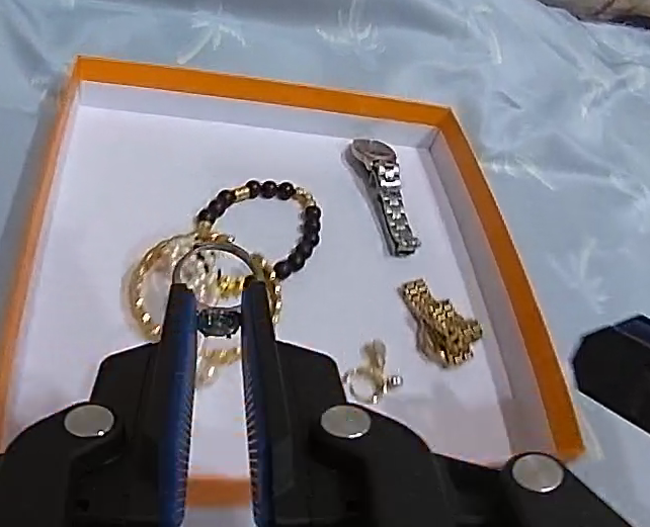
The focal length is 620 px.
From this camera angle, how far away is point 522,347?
0.262m

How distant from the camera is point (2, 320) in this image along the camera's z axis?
0.210m

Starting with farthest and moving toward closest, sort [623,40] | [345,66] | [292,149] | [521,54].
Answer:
[623,40]
[521,54]
[345,66]
[292,149]

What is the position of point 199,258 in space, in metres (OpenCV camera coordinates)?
(-0.051, -0.002, 0.251)

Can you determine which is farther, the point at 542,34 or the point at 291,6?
the point at 542,34

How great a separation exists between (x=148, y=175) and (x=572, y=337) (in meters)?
0.222

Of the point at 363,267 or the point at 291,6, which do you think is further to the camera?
the point at 291,6

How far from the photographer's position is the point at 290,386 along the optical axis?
93mm

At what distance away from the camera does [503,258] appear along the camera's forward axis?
0.283 meters

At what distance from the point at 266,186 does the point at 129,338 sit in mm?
103

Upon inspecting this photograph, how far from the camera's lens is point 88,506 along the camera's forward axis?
0.234 ft

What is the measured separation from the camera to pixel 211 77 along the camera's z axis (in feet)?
0.975

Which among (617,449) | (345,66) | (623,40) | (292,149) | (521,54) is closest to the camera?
(617,449)

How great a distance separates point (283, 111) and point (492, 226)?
0.403 ft

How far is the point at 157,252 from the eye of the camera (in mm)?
244

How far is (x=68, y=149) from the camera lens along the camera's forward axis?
269mm

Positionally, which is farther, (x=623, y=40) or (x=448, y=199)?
(x=623, y=40)

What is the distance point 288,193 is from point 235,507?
15.2cm

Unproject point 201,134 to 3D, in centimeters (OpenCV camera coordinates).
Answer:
(-6.2, -6.6, 30.7)

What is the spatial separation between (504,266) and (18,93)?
254 millimetres

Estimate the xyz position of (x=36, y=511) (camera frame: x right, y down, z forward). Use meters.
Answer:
(-0.031, 0.031, 0.063)

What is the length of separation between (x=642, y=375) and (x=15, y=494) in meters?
0.134

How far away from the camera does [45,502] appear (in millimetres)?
65
